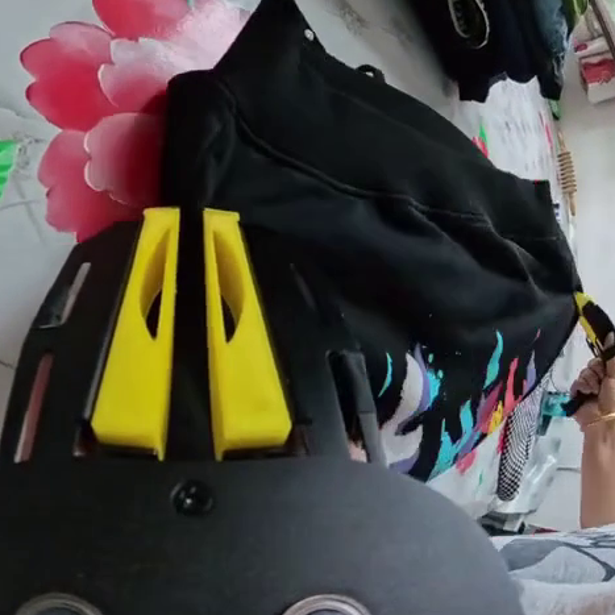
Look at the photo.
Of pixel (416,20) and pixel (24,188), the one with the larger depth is pixel (416,20).
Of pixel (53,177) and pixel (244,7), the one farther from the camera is pixel (244,7).
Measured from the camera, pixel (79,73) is 16 cm away.
